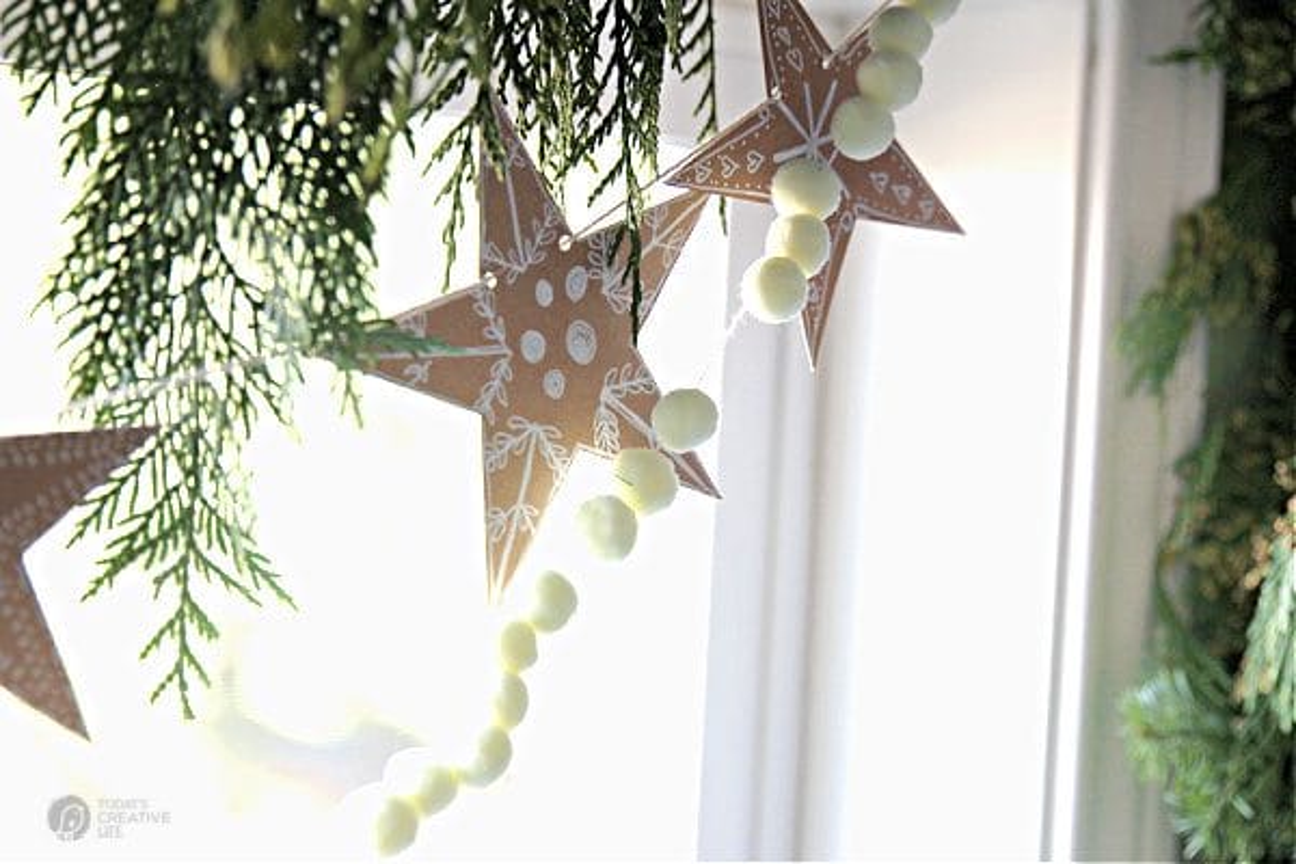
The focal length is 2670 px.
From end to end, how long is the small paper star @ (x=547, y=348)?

Roughly 5.7 inches

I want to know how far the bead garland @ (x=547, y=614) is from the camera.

Roughly 32.4 inches

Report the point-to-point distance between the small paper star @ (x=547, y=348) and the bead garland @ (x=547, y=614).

Roughly 3.3 inches

